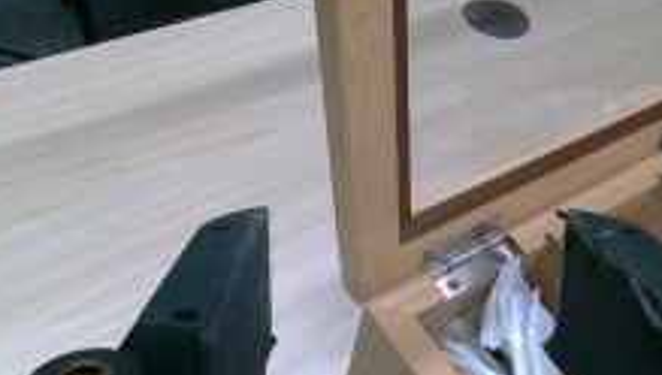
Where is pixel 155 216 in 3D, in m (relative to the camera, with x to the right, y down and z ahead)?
(-0.088, 0.015, 0.334)

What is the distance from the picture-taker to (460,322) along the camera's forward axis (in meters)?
0.233

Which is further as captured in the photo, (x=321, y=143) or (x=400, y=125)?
(x=321, y=143)

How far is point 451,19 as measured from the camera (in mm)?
206

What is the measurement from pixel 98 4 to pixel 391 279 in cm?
143.0

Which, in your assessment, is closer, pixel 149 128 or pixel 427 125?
pixel 427 125

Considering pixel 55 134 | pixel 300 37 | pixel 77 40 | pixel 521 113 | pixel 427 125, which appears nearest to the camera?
pixel 427 125

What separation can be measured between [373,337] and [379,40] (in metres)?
0.103

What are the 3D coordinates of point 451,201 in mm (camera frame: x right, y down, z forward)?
(44, 5, 234)

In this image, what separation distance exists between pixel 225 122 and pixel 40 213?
11.1cm

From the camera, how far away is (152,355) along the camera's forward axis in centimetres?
7.4

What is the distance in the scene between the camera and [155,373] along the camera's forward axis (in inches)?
2.93

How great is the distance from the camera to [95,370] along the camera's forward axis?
7.1 centimetres

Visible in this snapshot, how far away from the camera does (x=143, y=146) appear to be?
1.198 feet

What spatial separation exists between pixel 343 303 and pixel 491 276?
9.2 cm

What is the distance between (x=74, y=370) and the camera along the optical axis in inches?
2.80

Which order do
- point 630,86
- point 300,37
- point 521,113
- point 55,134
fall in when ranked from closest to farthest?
point 521,113 → point 630,86 → point 55,134 → point 300,37

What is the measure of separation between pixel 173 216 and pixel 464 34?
0.184 meters

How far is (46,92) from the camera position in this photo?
387 millimetres

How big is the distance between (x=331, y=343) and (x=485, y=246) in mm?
91

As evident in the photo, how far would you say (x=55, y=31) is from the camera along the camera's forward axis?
142.2cm

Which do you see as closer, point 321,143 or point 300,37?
point 321,143

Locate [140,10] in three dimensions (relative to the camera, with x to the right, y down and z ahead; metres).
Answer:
(-0.416, -0.386, 1.481)
